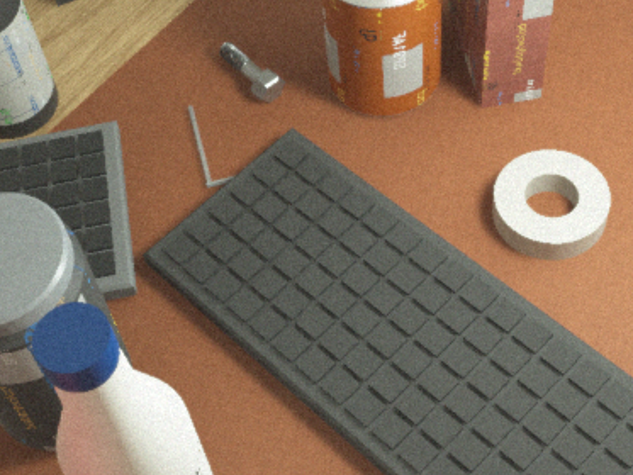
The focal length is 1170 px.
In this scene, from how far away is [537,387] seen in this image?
64.4cm

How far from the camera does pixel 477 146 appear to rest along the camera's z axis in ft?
2.48

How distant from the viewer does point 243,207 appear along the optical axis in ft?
2.37

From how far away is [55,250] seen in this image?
55.8 centimetres

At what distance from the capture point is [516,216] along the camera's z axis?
70.1 centimetres

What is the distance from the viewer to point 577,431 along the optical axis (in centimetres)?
63.3

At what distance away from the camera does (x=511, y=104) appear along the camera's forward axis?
0.77 m
